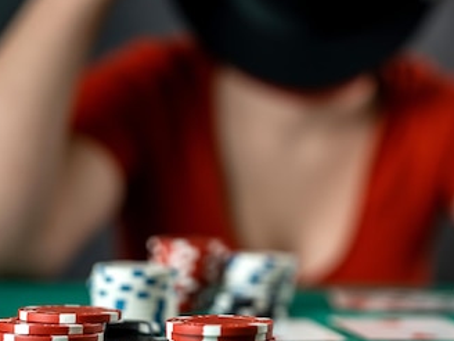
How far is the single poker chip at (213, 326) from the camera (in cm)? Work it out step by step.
Opposite edges: (165, 326), (273, 325)
Real span ≈ 3.7 cm
Span in pixels = √((273 - 165)² + (326 - 325)²) = 108 px
Focal length ≈ 1830 px
Distance = focal length × real span / span in pixels = 1830 × 3.7 / 108 = 62.7 cm
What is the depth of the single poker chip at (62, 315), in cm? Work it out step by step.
Opposite edges: (17, 314), (120, 314)
Real span ≈ 3.7 cm
Span in pixels = 120 - 17 = 103 px
Distance = focal length × real span / span in pixels = 1830 × 3.7 / 103 = 65.7 cm
